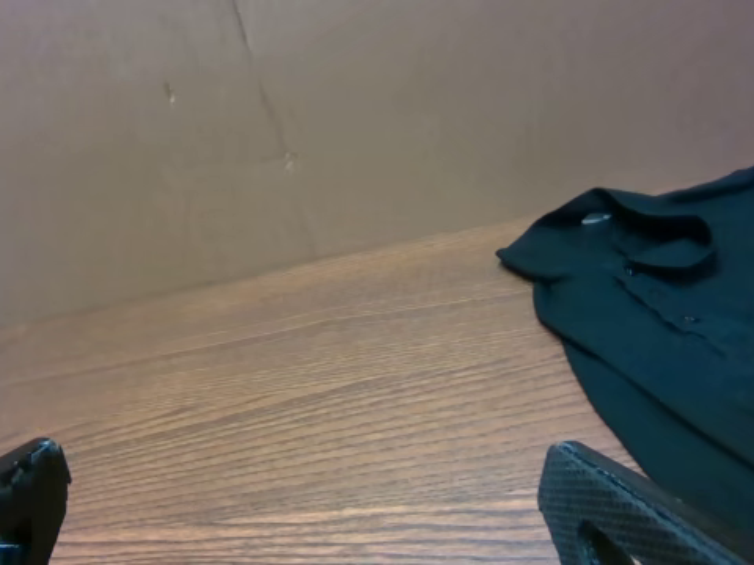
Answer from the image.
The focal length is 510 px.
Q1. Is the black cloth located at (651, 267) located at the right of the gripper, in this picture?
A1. Yes

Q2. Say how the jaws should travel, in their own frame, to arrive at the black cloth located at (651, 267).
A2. 26.6 centimeters to the right, 8.1 centimeters down, 28.8 centimeters forward

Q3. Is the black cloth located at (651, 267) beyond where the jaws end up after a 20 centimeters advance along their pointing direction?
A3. Yes

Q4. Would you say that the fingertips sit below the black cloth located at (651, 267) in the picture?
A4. Yes

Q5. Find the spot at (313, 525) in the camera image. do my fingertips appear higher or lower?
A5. Higher

